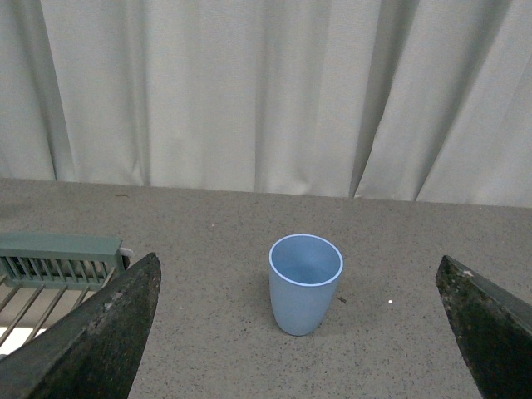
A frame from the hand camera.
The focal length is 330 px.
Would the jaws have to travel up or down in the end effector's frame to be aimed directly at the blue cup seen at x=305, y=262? Down.
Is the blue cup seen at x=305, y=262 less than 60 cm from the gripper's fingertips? Yep.
